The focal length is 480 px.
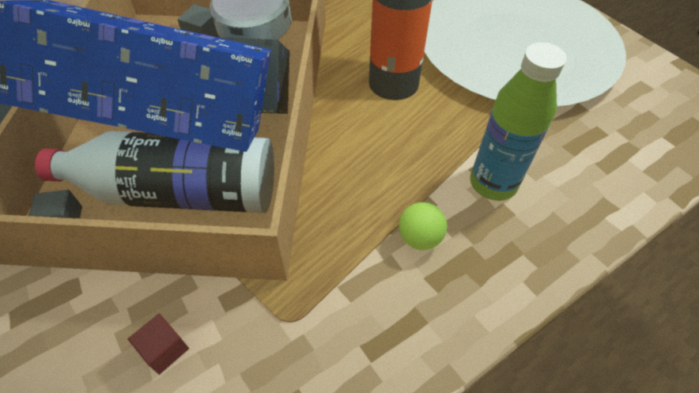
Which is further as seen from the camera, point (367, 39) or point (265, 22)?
point (367, 39)

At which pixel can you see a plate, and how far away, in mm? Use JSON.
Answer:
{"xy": [504, 33], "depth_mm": 618}

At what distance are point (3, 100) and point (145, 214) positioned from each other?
0.472ft

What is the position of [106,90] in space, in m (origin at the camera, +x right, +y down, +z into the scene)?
(-0.187, -0.082, 0.367)

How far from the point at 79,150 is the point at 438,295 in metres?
0.339

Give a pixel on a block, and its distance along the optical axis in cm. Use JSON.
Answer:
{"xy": [158, 344], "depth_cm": 35.6}

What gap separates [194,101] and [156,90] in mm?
29

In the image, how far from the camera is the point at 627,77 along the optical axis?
0.578 m

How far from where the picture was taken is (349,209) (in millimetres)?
460

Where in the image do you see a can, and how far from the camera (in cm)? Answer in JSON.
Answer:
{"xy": [251, 17], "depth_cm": 49.8}

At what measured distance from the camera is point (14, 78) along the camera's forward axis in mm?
361

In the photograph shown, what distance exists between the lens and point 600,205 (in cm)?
46.7

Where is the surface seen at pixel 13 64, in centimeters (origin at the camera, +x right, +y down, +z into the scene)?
(-25.2, -9.9, 35.7)

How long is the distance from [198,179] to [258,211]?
0.059 meters

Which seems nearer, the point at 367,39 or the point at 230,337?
the point at 230,337

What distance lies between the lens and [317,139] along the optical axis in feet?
1.683

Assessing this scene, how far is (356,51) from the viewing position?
23.68 inches

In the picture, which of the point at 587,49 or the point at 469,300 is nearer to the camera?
the point at 469,300

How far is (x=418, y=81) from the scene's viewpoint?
1.800ft

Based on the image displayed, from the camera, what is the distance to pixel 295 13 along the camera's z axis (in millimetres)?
623

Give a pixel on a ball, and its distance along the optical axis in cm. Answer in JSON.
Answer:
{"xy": [422, 226], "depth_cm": 40.6}
